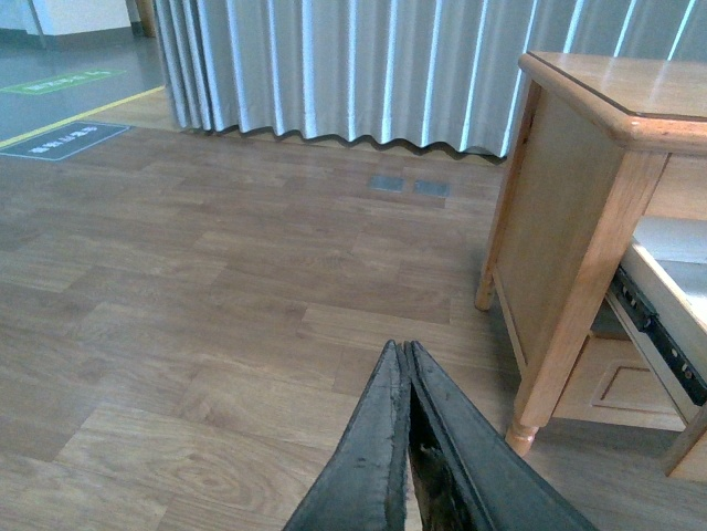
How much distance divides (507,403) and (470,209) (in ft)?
2.636

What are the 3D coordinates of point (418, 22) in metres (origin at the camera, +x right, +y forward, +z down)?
(0.242, 1.632, -0.927)

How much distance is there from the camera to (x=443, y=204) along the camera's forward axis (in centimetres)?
145.9

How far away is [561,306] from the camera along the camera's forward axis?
0.503m

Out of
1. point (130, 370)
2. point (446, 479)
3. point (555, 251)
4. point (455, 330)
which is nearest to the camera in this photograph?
point (446, 479)

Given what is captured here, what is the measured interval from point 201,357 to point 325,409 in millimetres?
267

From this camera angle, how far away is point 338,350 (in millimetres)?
871

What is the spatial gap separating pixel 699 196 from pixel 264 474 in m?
0.625

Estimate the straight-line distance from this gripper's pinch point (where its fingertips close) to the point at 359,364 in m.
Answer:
0.756

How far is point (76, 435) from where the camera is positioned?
67.9 centimetres

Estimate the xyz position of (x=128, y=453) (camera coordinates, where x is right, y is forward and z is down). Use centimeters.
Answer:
(-33.7, 65.6, 27.2)

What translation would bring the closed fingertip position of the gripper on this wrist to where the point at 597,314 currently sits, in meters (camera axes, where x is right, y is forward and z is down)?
(0.272, 0.405, 0.031)

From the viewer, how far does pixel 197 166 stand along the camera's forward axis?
64.53 inches

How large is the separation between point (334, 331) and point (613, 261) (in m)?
0.575

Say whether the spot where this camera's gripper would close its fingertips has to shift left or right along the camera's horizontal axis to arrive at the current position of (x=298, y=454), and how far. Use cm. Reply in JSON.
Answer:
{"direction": "left", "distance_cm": 9.3}

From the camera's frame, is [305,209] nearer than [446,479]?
No

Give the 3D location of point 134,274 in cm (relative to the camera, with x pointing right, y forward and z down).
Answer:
(-52.4, 104.9, 0.8)

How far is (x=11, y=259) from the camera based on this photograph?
1.078m

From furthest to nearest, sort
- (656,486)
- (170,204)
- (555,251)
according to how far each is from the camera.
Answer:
(170,204) → (656,486) → (555,251)

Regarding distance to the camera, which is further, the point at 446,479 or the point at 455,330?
the point at 455,330

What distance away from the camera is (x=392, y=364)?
8.7 cm

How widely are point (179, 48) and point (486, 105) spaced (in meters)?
1.266

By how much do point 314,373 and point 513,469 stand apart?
77.7 cm

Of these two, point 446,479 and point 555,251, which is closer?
point 446,479

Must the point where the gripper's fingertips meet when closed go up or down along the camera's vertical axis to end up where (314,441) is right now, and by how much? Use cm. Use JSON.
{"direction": "down", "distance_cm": 24.9}

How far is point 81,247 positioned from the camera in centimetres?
113.9

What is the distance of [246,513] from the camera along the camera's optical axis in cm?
58.6
